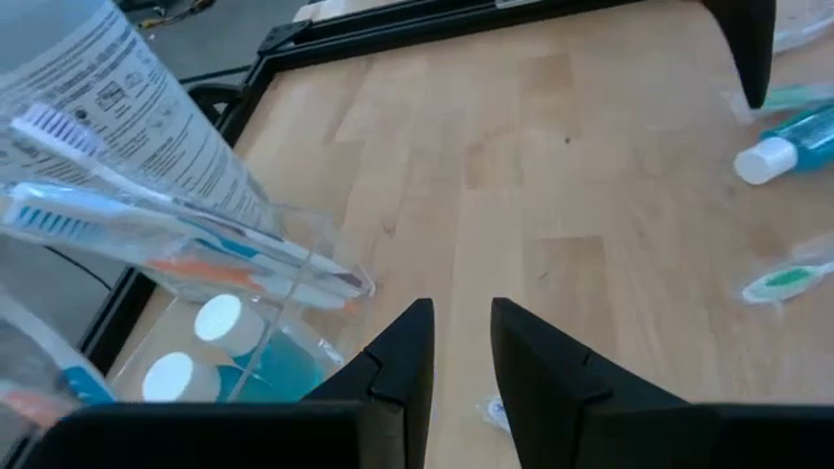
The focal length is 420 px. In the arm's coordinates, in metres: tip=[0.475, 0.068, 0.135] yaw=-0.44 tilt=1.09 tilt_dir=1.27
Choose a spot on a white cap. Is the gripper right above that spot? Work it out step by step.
White cap: at (765, 160)
Where the gripper would land: (513, 452)
Error right in the picture ≈ 0.171 m
Error up in the picture ≈ 0.138 m
Picture right, in the arm's axes = (cos(yaw), sin(yaw)) = (cos(-0.44), sin(-0.44)) = (0.905, -0.426)
Picture up, in the arm's axes = (-sin(yaw), cos(yaw)) = (0.426, 0.905)
Move = error right · picture right + error up · picture up = 0.171 · (0.905, -0.426) + 0.138 · (0.426, 0.905) = (0.214, 0.052) m
New position = tip + move = (0.475, 0.068) + (0.214, 0.052) = (0.689, 0.120) m
Distance to move = √(0.214² + 0.052²) = 0.220 m
Lined up (within 0.02 m)? 0.220 ≥ 0.02, so no
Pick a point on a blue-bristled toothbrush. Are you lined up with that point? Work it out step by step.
Blue-bristled toothbrush: at (44, 124)
Where the gripper would land: (513, 452)
Error right in the picture ≈ -0.168 m
Error up in the picture ≈ 0.099 m
Picture right, in the arm's axes = (cos(yaw), sin(yaw)) = (cos(-0.44), sin(-0.44)) = (0.905, -0.426)
Picture up, in the arm's axes = (-sin(yaw), cos(yaw)) = (0.426, 0.905)
Move = error right · picture right + error up · picture up = -0.168 · (0.905, -0.426) + 0.099 · (0.426, 0.905) = (-0.110, 0.161) m
New position = tip + move = (0.475, 0.068) + (-0.110, 0.161) = (0.365, 0.229) m
Distance to move = √((-0.110)² + 0.161²) = 0.195 m
Lined up (within 0.02 m)? 0.195 ≥ 0.02, so no
